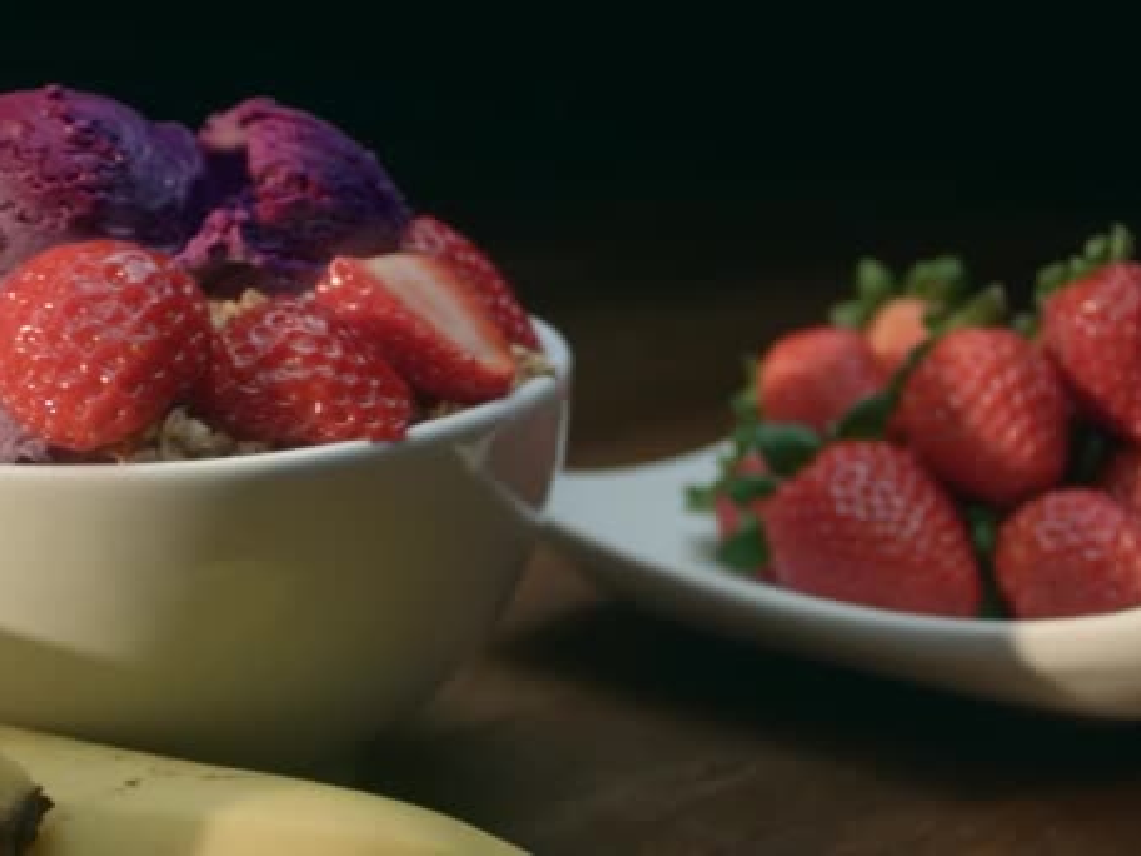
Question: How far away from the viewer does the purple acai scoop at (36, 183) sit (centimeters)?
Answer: It's about 52.6 cm away.

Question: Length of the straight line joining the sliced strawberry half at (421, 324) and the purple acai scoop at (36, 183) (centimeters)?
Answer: Somewhere around 6.7 cm.

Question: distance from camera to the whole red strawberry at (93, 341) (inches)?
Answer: That's 19.4 in.

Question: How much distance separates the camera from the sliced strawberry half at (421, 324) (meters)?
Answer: It's 0.522 m away.

